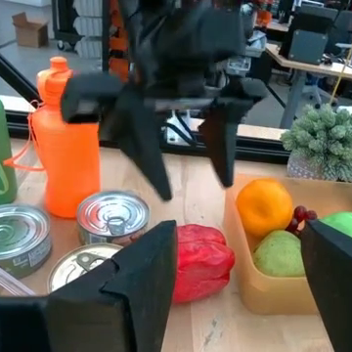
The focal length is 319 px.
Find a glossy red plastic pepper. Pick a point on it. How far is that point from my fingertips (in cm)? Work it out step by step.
Where the fingertips would meet: at (239, 232), depth: about 10.9 cm
Glossy red plastic pepper: at (199, 259), depth: about 31.0 cm
Ahead = object depth - fingertip depth = 31.0 - 10.9 = 20.1 cm
Right of the fingertips: about -1.9 cm
Down from the fingertips: about 6.1 cm
Straight-line distance = sqrt(ahead^2 + right^2 + down^2) = sqrt(20.1^2 + (-1.9)^2 + 6.1^2) = 21.1 cm
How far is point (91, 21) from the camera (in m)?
2.496
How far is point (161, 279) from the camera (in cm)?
8.3
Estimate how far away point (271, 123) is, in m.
3.053
